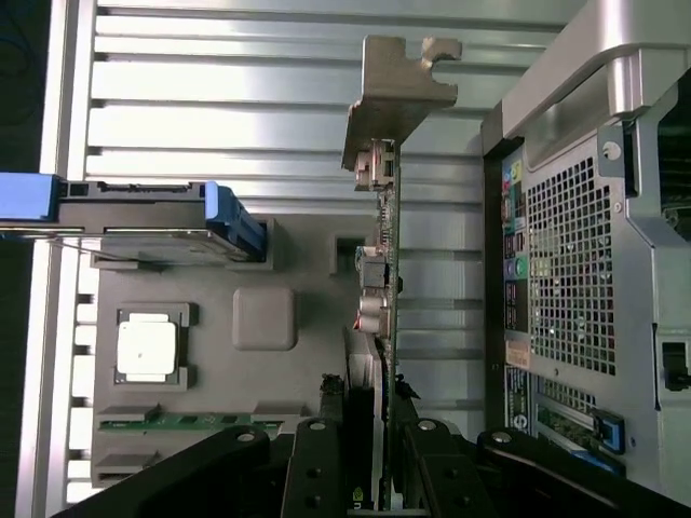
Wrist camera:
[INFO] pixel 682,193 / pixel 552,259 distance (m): 0.166
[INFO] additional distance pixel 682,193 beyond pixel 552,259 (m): 0.072
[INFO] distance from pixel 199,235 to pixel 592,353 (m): 0.203
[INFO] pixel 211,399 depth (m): 0.325
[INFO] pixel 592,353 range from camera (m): 0.217
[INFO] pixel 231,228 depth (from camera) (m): 0.206
